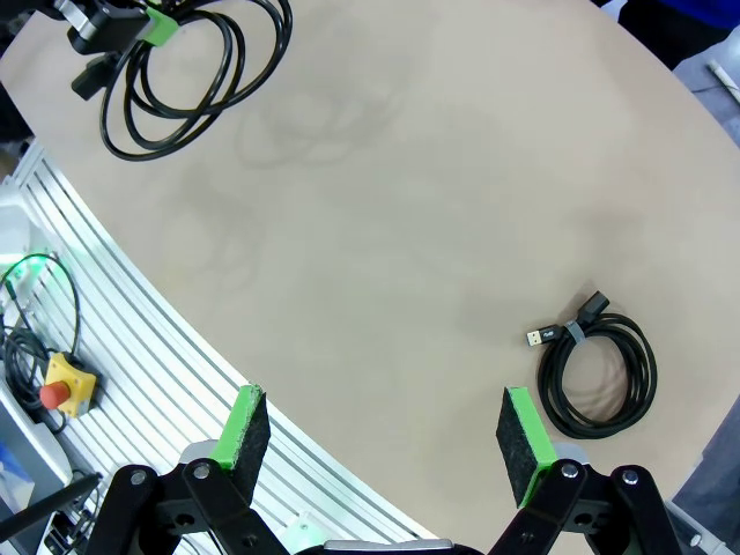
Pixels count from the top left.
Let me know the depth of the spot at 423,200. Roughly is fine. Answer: Close to 39 centimeters.
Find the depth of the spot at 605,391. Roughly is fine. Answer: Estimated at 37 centimeters.
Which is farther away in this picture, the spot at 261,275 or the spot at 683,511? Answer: It's the spot at 683,511.
